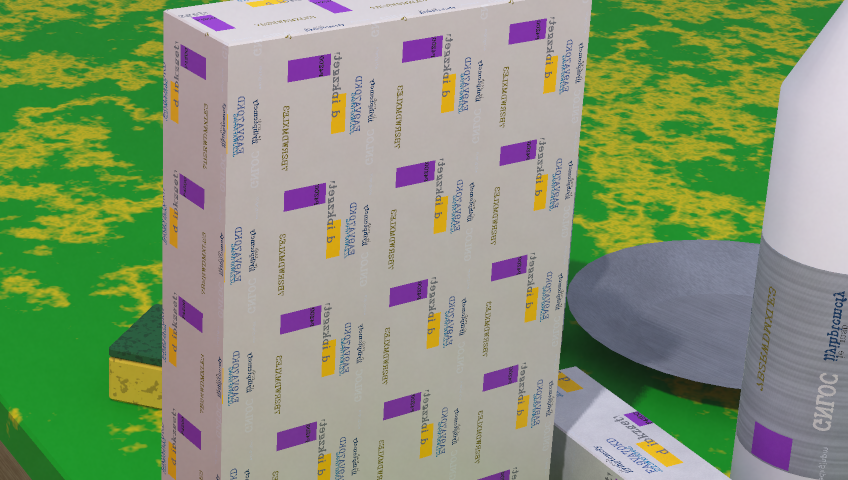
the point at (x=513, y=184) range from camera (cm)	96.9
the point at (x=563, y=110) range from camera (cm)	97.1
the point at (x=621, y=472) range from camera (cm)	103.6
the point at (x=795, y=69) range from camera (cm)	100.0
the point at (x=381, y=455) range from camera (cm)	98.1
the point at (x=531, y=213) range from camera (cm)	98.3
